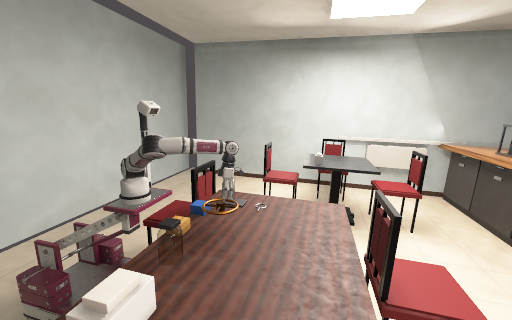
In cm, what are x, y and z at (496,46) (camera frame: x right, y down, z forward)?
(365.5, -172.5, 352.2)

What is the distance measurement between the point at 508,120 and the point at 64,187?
21.158 ft

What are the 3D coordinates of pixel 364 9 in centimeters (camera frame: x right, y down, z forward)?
(127.3, -176.6, 271.9)

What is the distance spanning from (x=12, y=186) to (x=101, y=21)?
7.534 ft

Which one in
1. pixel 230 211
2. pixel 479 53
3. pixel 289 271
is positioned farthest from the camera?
pixel 479 53

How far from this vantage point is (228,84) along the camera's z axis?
469.1cm

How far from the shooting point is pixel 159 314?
727mm

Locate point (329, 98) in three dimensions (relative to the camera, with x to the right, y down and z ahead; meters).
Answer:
(1.352, -1.131, 4.262)

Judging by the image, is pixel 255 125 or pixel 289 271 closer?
pixel 289 271

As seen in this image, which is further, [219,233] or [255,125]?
[255,125]

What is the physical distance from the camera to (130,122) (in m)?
3.738

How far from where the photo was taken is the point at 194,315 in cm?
72.7

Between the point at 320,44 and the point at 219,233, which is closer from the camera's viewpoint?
the point at 219,233

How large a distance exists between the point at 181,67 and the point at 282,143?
271.7cm

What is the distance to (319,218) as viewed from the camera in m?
1.414

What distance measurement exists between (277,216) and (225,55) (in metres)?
4.052

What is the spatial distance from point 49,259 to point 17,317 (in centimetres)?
53.4

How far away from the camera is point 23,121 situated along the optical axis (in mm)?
2376

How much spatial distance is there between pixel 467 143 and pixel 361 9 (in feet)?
9.695

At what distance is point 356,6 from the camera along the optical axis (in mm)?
2649

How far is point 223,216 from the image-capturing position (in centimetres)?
140.2

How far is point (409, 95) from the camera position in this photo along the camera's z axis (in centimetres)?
393.4

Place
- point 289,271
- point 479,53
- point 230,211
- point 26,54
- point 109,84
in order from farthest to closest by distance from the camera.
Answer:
point 479,53, point 109,84, point 26,54, point 230,211, point 289,271
